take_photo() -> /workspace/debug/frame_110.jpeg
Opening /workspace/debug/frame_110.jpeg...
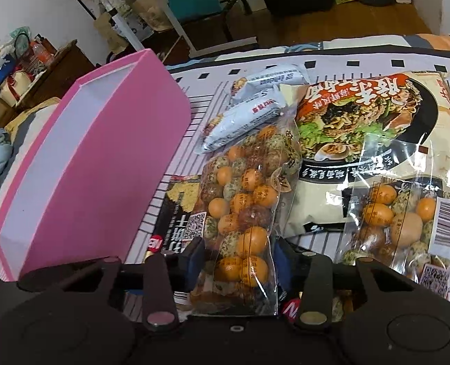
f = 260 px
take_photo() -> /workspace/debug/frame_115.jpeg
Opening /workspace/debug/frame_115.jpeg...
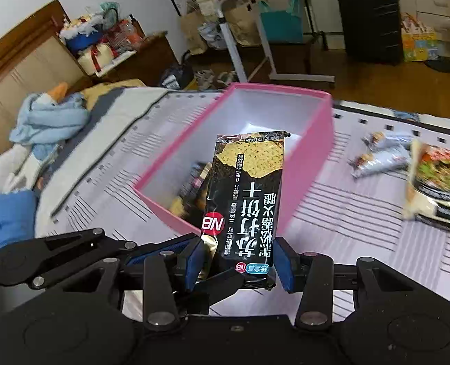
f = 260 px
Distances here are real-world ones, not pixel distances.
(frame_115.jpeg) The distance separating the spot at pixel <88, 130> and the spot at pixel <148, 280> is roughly 985 mm.
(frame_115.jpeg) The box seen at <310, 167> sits 367 mm from the camera.
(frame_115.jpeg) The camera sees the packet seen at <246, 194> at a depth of 149 mm.
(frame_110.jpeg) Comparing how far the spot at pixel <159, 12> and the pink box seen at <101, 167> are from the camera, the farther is the spot at pixel <159, 12>.
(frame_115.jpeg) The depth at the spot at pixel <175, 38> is 1700 mm.
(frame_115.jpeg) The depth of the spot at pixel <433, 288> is 220 mm.
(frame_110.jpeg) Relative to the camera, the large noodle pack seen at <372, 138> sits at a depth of 155 mm.
